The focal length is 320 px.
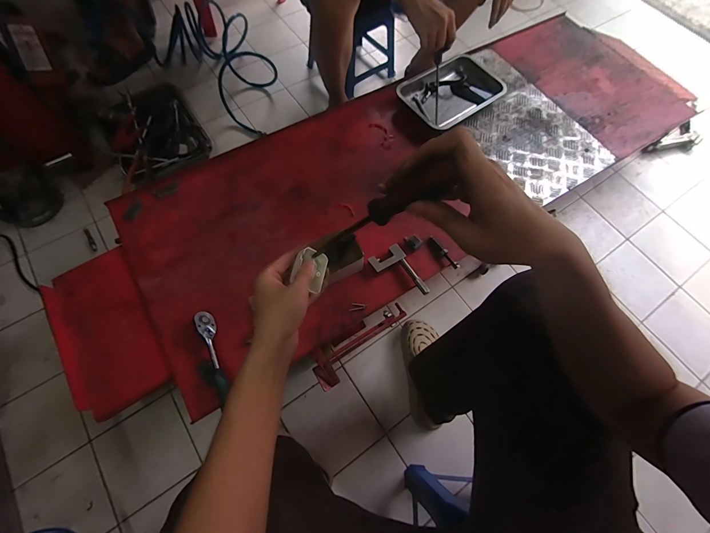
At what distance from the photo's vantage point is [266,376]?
0.316m

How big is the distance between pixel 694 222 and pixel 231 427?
1.450 meters

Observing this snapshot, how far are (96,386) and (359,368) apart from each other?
57.1 centimetres

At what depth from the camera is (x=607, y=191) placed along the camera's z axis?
43.43 inches

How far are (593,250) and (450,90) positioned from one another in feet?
2.268

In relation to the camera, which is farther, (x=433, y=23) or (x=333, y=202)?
(x=333, y=202)

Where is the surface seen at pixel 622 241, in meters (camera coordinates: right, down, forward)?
(0.854, -0.081, 1.025)

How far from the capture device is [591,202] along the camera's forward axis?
42.81 inches

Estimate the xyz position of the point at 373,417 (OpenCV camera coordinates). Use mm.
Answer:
(47, 378, 807)

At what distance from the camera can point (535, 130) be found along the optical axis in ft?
3.179

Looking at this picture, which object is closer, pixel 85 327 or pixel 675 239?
pixel 85 327

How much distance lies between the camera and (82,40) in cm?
128.1

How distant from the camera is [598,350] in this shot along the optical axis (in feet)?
1.030

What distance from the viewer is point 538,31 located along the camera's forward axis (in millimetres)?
1130

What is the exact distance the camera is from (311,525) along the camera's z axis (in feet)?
1.406

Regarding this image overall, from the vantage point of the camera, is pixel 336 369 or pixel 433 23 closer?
pixel 433 23

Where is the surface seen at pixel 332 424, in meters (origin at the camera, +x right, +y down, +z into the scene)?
(-0.056, 0.390, 0.794)

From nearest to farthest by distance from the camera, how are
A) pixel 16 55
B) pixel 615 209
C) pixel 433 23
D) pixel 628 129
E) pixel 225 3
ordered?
pixel 433 23, pixel 16 55, pixel 628 129, pixel 615 209, pixel 225 3

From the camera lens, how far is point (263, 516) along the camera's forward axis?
28.5cm

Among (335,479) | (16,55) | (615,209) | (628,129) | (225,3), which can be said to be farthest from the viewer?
(225,3)

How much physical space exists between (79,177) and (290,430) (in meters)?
1.026

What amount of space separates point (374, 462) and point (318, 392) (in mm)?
210

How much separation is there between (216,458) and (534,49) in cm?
142.0
